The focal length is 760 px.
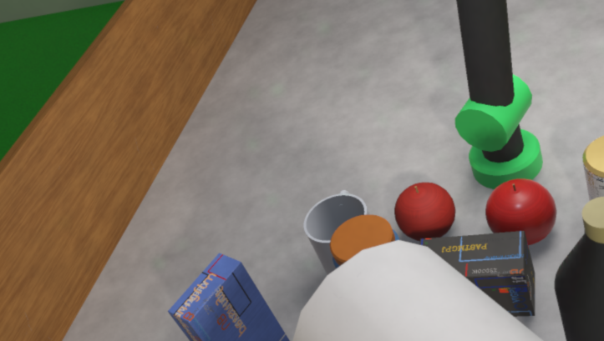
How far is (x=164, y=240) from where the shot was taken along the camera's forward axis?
1.183m

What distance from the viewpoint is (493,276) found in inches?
32.30

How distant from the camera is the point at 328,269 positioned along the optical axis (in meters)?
0.951

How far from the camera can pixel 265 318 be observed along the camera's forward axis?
2.844 feet

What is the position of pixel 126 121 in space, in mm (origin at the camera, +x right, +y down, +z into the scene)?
(-292, -82, 1258)

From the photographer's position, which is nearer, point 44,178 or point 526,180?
point 526,180

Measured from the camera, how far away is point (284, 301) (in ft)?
3.287

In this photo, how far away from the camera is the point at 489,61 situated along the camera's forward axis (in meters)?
0.888

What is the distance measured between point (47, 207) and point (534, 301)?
0.675 meters

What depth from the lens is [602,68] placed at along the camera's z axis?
3.665ft

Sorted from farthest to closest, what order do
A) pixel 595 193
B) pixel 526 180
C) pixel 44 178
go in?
pixel 44 178 > pixel 526 180 > pixel 595 193

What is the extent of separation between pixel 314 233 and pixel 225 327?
0.198 m

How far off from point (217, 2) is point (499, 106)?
775 mm

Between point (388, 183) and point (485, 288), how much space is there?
0.294 meters

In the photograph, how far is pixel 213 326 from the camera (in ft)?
2.647

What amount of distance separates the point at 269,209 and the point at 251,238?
0.194 feet

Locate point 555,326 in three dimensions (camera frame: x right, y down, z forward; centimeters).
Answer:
(27.7, 17.1, 83.6)

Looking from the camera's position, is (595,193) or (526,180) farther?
(526,180)

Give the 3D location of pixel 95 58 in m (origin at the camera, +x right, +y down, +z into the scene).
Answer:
(-0.327, -0.177, 1.198)

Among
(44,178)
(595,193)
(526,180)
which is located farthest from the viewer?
(44,178)

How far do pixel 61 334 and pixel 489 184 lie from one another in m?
0.643

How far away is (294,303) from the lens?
99.3cm
